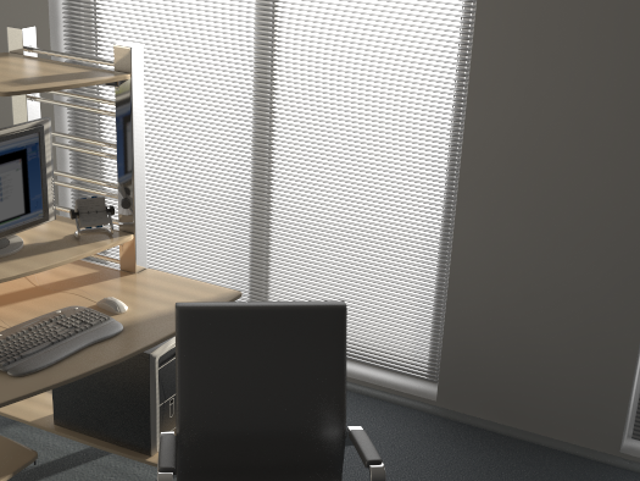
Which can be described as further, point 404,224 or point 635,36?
point 404,224

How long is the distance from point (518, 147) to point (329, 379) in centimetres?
146

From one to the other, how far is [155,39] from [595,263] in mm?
2139

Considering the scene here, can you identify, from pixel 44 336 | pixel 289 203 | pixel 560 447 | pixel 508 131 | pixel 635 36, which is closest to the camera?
pixel 44 336

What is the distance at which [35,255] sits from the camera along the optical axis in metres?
3.74

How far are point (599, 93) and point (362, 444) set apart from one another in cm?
172

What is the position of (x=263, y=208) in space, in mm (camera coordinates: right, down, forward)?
(-247, -141, 4812)

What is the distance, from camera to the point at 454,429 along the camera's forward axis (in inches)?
177

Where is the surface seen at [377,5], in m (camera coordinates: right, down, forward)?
(0.23, -0.92, 4.27)

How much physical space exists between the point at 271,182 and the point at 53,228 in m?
1.10

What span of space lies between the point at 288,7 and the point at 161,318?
1489 mm

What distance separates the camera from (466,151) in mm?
4214

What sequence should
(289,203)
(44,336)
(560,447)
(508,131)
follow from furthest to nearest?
(289,203) > (560,447) > (508,131) > (44,336)

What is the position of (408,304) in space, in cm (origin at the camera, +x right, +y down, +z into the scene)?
(38, 27, 461)

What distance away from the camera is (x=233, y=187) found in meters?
4.86

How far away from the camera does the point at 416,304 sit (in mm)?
4595

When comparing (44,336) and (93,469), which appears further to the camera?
(93,469)

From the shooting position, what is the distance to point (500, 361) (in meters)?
4.42

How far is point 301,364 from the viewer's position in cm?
307

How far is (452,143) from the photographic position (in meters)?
4.31

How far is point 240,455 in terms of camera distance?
3085 mm

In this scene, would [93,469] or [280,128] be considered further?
[280,128]

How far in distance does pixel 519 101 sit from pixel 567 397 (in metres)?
1.21
